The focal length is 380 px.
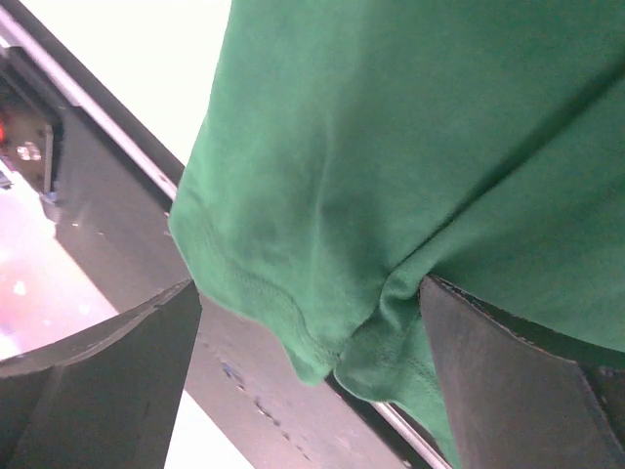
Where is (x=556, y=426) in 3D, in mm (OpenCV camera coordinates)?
(44, 33, 68)

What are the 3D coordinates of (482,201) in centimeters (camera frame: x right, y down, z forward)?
(6.2, -1.4, 13.6)

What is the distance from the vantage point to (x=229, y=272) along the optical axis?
20.5cm

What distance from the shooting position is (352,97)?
144 millimetres

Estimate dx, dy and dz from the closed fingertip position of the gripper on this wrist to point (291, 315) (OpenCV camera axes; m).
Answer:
(-0.009, 0.021, 0.048)

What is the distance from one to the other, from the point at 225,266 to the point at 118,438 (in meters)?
0.122

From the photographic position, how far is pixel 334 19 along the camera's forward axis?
137mm

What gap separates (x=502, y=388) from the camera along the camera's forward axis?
8.6 cm

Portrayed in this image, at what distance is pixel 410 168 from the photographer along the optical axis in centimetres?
14.5

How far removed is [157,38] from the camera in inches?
7.16

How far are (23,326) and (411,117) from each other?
52.8cm

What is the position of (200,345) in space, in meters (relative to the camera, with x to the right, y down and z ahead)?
(-0.074, 0.071, 0.257)

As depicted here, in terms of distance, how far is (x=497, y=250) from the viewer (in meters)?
0.141

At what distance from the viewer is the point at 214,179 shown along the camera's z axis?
19.2 centimetres

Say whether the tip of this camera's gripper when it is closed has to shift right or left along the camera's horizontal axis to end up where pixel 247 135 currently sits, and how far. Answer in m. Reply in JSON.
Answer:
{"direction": "left", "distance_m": 0.028}

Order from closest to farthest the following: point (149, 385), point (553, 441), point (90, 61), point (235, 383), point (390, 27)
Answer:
point (553, 441), point (149, 385), point (390, 27), point (90, 61), point (235, 383)

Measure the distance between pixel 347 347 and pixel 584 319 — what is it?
9.7 centimetres

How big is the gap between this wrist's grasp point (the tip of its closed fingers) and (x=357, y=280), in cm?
2.9

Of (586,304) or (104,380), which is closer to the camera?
(104,380)

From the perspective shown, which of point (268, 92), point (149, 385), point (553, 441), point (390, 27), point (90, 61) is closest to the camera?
point (553, 441)

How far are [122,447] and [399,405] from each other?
0.131 meters

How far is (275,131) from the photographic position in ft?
0.552

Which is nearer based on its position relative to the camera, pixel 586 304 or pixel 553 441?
pixel 553 441

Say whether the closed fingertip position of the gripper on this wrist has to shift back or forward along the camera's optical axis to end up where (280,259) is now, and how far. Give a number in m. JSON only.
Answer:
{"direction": "forward", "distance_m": 0.043}

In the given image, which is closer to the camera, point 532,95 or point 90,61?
point 532,95

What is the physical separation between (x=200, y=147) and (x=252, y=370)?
13.7 centimetres

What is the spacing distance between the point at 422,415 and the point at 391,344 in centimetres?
3.9
